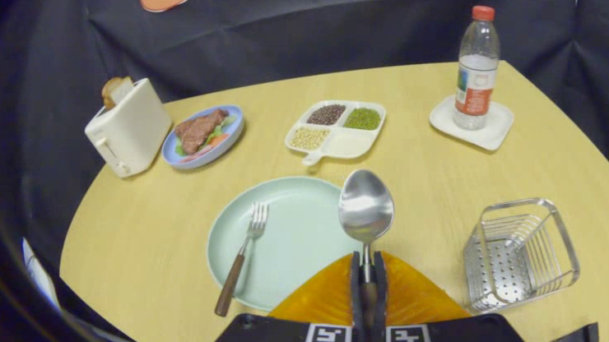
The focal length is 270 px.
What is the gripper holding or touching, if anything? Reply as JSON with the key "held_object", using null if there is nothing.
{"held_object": "spoon"}
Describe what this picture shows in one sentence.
A robot gripper holds a spoon over a light wood-coloured table set with a toaster, a plate with a fork, a dish of food, a divided tray of beans or grains, a bottle on a small white plate and a wire basket.
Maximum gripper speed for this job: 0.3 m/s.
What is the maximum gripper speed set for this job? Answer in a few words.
0.3 m/s
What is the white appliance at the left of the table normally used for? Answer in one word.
Toasting
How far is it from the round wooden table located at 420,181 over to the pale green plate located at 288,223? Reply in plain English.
0.192 metres
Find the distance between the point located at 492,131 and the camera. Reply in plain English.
About 0.360 metres from the camera.
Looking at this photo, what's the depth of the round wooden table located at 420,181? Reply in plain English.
The depth is 0.343 metres.
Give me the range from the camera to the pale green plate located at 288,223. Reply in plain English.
About 0.348 metres from the camera.
